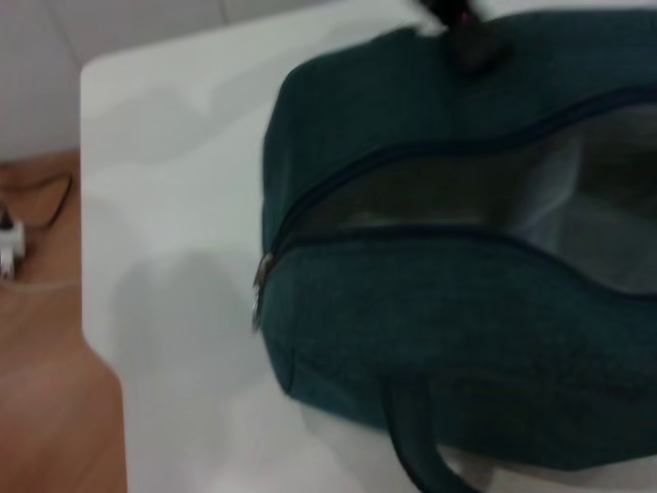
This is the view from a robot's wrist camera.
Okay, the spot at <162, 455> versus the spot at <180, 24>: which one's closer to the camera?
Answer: The spot at <162, 455>.
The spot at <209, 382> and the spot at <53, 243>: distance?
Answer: 1.28m.
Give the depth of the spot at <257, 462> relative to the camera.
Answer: 0.35m.
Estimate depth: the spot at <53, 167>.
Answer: 1.69m.
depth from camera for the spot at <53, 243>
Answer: 1.51m.
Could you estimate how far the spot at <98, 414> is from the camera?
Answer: 1.20m.
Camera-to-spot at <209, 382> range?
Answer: 0.38m.
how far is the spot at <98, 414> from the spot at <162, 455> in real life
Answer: 0.94m.
